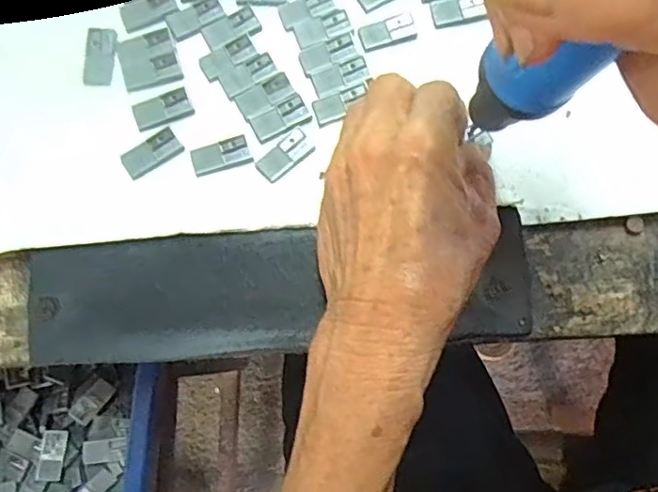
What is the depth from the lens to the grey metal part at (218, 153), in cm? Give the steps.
Opposite edges: (192, 165), (248, 147)
Real size across the view: about 2.7 cm
Apparent size = sqrt((248 - 192)^2 + (165 - 147)^2) = 59 px
Focal length: about 570 px
Distance = focal length * real size / apparent size = 570 * 2.7 / 59 = 26.1 cm
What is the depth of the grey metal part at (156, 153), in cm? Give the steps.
Opposite edges: (126, 170), (176, 137)
Real size across the view: about 2.8 cm
Apparent size = sqrt((176 - 126)^2 + (170 - 137)^2) = 60 px
Distance = focal length * real size / apparent size = 570 * 2.8 / 60 = 26.6 cm
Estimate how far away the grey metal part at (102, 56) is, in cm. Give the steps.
Opposite edges: (102, 28), (96, 86)
Real size across the view: about 2.8 cm
Apparent size = sqrt((102 - 96)^2 + (86 - 28)^2) = 58 px
Distance = focal length * real size / apparent size = 570 * 2.8 / 58 = 27.5 cm
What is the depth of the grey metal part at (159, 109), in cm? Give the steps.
Opposite edges: (134, 119), (189, 100)
Real size across the view: about 2.7 cm
Apparent size = sqrt((189 - 134)^2 + (119 - 100)^2) = 58 px
Distance = focal length * real size / apparent size = 570 * 2.7 / 58 = 26.5 cm
